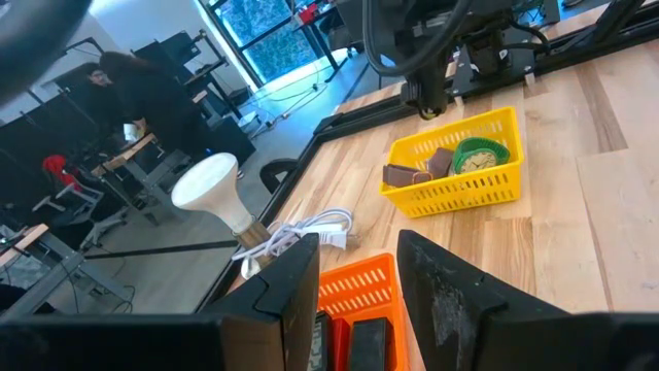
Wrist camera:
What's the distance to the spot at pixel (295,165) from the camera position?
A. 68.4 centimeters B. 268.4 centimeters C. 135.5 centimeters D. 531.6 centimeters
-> A
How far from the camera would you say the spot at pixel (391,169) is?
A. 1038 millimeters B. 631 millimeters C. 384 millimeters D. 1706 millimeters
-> C
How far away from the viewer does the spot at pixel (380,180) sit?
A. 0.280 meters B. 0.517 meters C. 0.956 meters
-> B
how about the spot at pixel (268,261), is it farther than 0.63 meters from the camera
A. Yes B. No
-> B
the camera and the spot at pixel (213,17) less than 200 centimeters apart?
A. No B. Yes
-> A
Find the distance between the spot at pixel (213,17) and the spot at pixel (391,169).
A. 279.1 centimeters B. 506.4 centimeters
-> B
